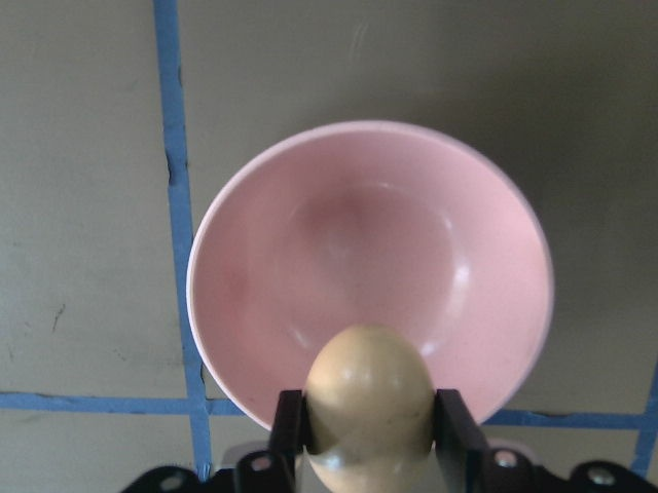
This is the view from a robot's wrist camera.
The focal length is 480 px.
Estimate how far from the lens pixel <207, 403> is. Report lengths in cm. Relative to the camera, pixel <207, 403> sits at a depth of 25.7 cm.
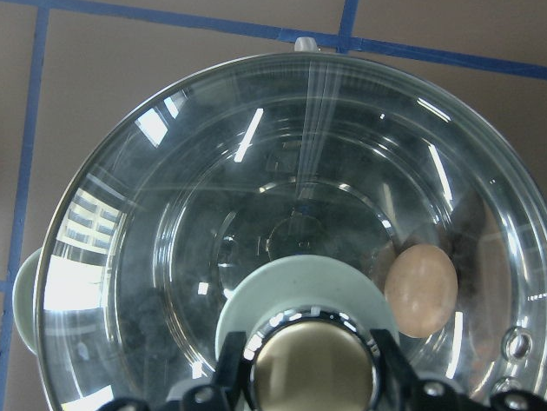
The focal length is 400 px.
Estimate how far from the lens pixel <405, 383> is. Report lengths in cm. Relative to the camera, pixel <405, 383> sits at a depth of 11.8 cm.
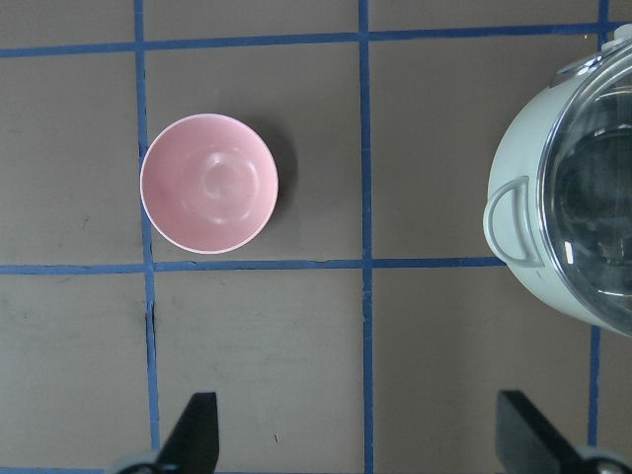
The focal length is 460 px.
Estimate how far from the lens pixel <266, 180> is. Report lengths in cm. Relative to the camera, pixel <266, 180> sits at a depth of 46.4 cm.
